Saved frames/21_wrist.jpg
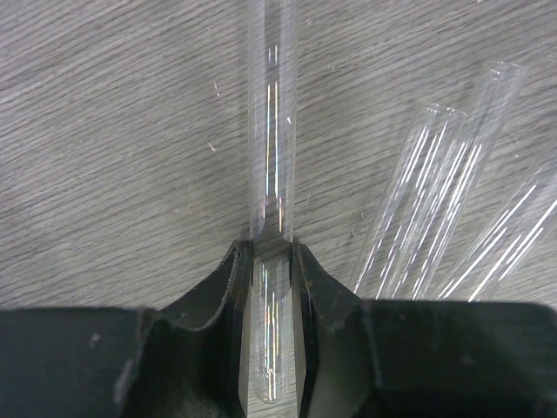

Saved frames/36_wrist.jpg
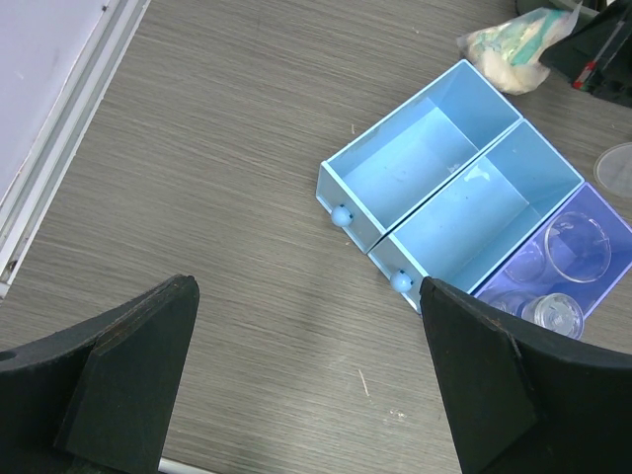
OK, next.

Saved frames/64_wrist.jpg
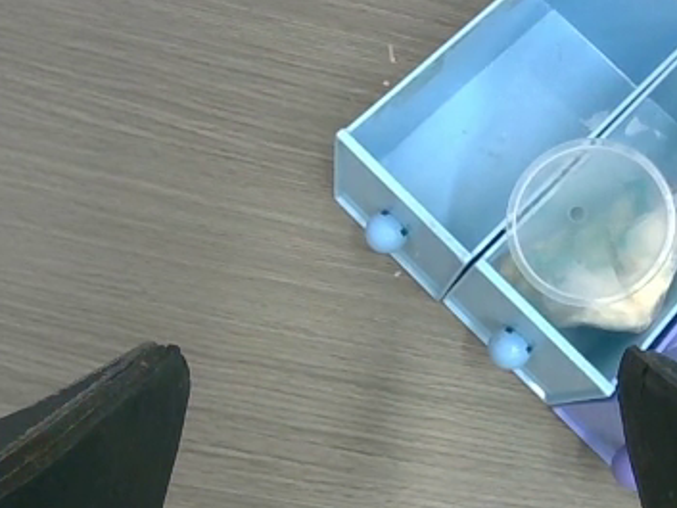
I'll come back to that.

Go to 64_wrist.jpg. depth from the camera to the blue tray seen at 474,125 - 0.384 m
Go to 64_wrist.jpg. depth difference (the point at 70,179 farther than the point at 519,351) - 0.054 m
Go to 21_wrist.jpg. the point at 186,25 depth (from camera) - 0.129 m
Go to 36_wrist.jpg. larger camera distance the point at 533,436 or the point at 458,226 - The point at 458,226
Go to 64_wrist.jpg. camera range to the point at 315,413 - 0.348 m
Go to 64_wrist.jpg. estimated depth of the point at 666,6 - 0.337 m
